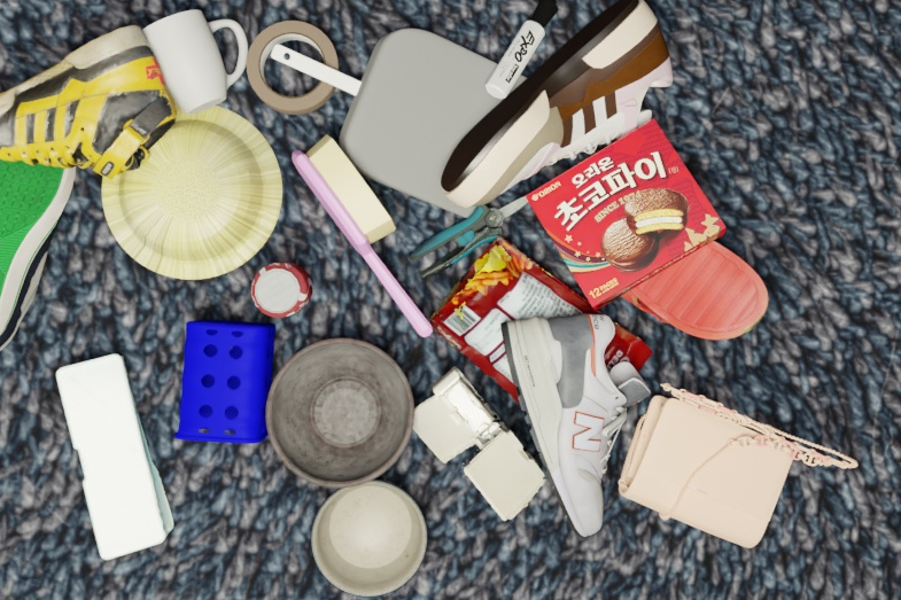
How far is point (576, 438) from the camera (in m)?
1.006
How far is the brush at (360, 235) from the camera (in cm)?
106.6
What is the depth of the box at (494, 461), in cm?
102.0
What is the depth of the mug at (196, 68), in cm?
107.7
